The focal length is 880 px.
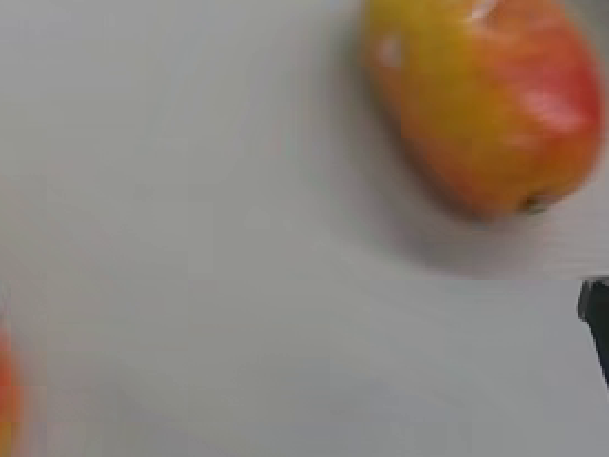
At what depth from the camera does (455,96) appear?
0.783 ft

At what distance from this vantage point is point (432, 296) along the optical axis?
0.22m

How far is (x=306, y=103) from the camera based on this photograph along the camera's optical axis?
262 mm

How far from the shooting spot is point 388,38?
25.8 cm

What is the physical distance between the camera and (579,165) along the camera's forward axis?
233 mm

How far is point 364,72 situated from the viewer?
0.901ft

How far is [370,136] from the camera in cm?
25.6

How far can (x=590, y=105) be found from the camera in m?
0.24

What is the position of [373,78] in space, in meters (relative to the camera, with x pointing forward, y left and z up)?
(0.269, -0.020, 0.045)

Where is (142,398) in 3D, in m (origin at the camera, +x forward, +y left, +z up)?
(0.189, 0.035, -0.037)

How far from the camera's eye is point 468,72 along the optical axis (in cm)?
23.8
